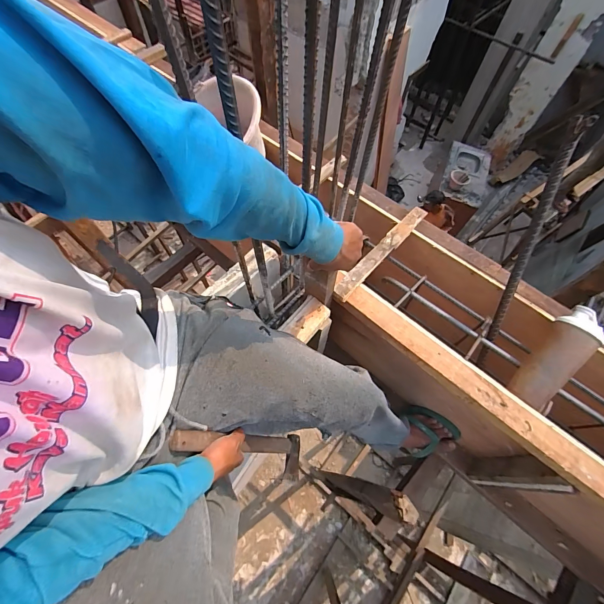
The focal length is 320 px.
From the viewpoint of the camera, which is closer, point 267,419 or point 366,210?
point 267,419

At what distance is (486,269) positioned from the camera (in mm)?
732

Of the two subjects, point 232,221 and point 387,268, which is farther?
point 387,268

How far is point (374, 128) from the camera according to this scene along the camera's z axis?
557 mm

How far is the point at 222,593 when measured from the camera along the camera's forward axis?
522 millimetres

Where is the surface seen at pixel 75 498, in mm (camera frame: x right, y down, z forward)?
(-258, 223, 361)

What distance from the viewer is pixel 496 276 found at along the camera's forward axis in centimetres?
72.2

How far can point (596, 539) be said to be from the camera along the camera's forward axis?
2.413ft

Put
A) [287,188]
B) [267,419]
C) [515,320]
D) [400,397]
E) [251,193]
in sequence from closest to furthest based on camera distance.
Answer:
[251,193]
[287,188]
[267,419]
[515,320]
[400,397]

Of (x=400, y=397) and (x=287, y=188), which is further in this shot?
(x=400, y=397)

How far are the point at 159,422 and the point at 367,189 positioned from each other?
71.1cm

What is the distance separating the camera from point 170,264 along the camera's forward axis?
1.236 meters

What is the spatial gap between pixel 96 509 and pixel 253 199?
1.263 feet

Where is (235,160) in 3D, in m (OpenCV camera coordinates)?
(-0.059, -0.125, 0.279)

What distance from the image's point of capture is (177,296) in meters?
0.565

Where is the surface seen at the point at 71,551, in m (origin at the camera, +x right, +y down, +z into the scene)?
(-0.233, 0.252, 0.320)

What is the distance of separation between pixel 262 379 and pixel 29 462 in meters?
0.295

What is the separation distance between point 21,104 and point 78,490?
1.328ft

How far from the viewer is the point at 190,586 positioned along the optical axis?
0.434 metres

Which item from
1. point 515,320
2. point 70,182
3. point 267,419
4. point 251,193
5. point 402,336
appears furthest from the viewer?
point 515,320

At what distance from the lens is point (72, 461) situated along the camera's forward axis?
0.308m

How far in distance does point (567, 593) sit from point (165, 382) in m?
1.121

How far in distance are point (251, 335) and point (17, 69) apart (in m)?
0.412
